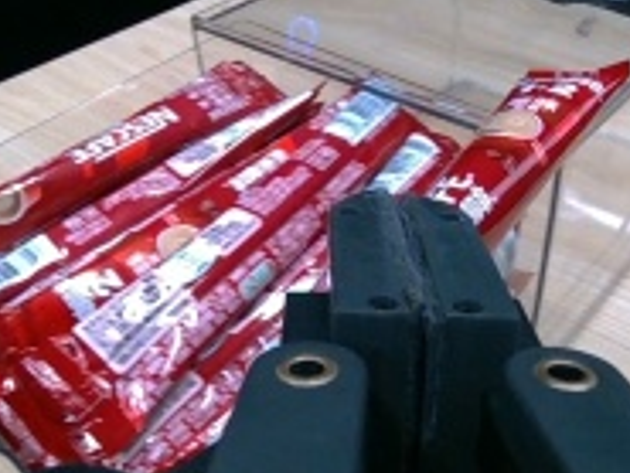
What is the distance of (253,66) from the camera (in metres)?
0.27

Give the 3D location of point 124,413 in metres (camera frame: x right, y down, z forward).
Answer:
(-0.040, 0.037, 0.158)

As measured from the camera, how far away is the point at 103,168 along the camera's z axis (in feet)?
0.74

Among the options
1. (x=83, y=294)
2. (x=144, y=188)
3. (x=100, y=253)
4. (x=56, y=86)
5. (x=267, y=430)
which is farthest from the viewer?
(x=56, y=86)

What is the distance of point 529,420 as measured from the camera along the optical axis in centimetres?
6.6

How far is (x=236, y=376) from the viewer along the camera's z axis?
0.17 meters

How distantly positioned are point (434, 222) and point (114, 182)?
0.14 m

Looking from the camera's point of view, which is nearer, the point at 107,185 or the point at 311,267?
the point at 311,267

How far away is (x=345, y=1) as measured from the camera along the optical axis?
1.129 feet

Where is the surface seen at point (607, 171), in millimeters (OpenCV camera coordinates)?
(95, -21, 239)

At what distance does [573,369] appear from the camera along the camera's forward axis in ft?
0.24

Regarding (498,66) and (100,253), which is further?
(498,66)

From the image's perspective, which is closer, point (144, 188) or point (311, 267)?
point (311, 267)

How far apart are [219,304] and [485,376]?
10.5 centimetres

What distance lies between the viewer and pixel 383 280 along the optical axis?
0.286 ft

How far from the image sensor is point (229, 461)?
0.06 metres

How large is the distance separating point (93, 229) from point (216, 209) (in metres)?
0.04

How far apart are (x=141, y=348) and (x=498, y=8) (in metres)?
0.31

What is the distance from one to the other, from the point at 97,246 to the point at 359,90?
0.10m

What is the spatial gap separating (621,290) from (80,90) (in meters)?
0.35

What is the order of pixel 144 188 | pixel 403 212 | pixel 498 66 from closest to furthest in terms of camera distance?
1. pixel 403 212
2. pixel 144 188
3. pixel 498 66

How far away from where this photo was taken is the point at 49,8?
111.9cm

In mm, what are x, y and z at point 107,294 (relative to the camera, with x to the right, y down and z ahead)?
(-49, 14, 176)
